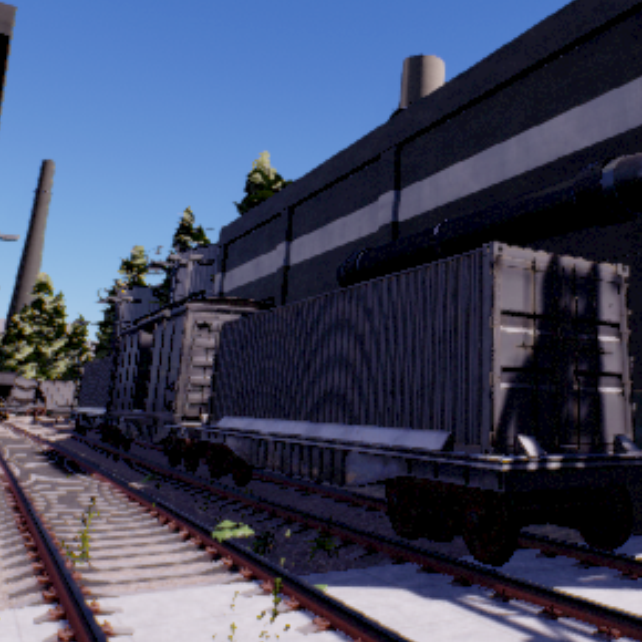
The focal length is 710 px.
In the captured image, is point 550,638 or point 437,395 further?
point 437,395

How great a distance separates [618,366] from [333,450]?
5115mm

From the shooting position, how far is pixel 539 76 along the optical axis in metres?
15.6

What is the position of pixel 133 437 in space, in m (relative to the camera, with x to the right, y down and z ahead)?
(-6.23, 3.81, 27.49)

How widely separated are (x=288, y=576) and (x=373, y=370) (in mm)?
4079

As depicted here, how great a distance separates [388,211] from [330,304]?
875 centimetres

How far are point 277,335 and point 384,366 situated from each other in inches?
198

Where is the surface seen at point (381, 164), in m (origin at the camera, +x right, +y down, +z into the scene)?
(2.01, -5.06, 22.34)

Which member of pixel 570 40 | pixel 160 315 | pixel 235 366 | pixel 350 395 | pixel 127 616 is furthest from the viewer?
pixel 160 315

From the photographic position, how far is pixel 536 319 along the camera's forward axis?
925 centimetres

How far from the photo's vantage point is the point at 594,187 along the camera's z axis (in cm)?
1157

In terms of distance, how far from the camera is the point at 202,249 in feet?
158

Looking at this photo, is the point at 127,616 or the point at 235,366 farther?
the point at 235,366

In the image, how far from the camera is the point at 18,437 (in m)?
44.5

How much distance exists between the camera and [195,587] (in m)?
9.04

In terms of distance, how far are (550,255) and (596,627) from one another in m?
4.54

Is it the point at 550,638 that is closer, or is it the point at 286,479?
the point at 550,638

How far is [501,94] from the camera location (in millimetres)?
16957

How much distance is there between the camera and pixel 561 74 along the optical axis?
1487 cm

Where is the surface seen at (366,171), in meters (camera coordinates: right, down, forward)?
(1.61, -5.16, 23.85)

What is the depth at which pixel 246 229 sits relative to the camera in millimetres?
34621

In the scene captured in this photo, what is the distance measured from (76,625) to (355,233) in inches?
708

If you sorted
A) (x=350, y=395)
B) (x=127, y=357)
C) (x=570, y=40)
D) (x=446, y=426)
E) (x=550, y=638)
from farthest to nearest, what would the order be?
(x=127, y=357)
(x=570, y=40)
(x=350, y=395)
(x=446, y=426)
(x=550, y=638)
